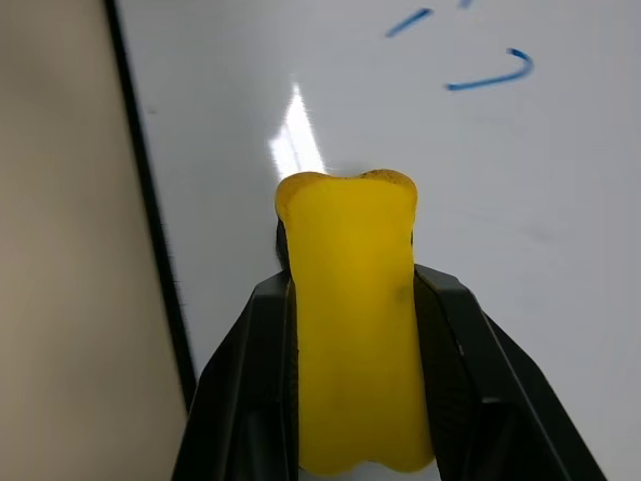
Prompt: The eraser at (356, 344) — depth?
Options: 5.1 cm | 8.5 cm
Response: 8.5 cm

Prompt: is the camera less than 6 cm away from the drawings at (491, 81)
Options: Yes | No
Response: No

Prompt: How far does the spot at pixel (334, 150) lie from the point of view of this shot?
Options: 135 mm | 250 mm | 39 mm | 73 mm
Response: 135 mm

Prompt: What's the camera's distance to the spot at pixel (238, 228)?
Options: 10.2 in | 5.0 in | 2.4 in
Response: 5.0 in

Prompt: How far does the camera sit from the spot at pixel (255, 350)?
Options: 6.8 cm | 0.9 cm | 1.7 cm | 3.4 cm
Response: 6.8 cm

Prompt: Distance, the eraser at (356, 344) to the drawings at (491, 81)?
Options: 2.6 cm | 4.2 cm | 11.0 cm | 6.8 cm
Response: 11.0 cm

